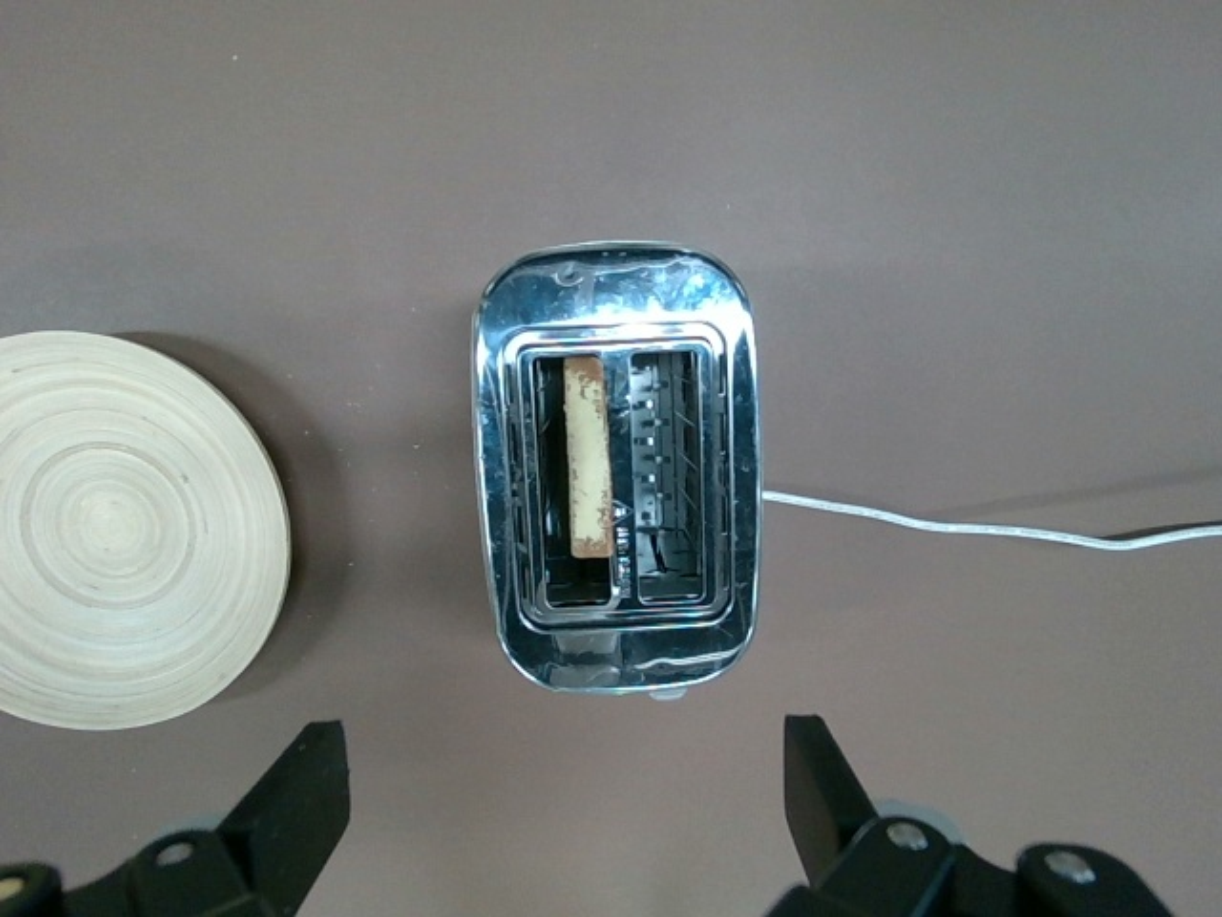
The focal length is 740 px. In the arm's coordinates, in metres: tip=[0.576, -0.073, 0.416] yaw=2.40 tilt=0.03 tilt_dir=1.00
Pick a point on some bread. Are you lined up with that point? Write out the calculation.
Bread: pixel (589, 478)
Spot straight below the gripper: (588, 508)
Gap right in the picture ≈ 0.001 m
Gap up in the picture ≈ 0.016 m
Picture right, in the arm's axes = (cos(yaw), sin(yaw)) = (cos(2.40), sin(2.40)) = (-0.737, 0.675)
Picture up, in the arm's axes = (-sin(yaw), cos(yaw)) = (-0.675, -0.737)
Move = gap right × picture right + gap up × picture up = 0.001 × (-0.737, 0.675) + 0.016 × (-0.675, -0.737) = (-0.012, -0.011) m
New position = tip + move = (0.576, -0.073) + (-0.012, -0.011) = (0.564, -0.084) m
Length of the move = √((-0.012)² + (-0.011)²) = 0.016 m
Lined up (within 0.02 m)? 0.016 < 0.02, so yes
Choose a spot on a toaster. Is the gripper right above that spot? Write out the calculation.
Toaster: pixel (617, 381)
Spot straight below the gripper: (588, 508)
Gap right in the picture ≈ 0.016 m
Gap up in the picture ≈ 0.067 m
Picture right, in the arm's axes = (cos(yaw), sin(yaw)) = (cos(2.40), sin(2.40)) = (-0.737, 0.675)
Picture up, in the arm's axes = (-sin(yaw), cos(yaw)) = (-0.675, -0.737)
Move = gap right × picture right + gap up × picture up = 0.016 × (-0.737, 0.675) + 0.067 × (-0.675, -0.737) = (-0.057, -0.039) m
New position = tip + move = (0.576, -0.073) + (-0.057, -0.039) = (0.519, -0.112) m
Length of the move = √((-0.057)² + (-0.039)²) = 0.069 m
Lined up (within 0.02 m)? 0.069 ≥ 0.02, so no
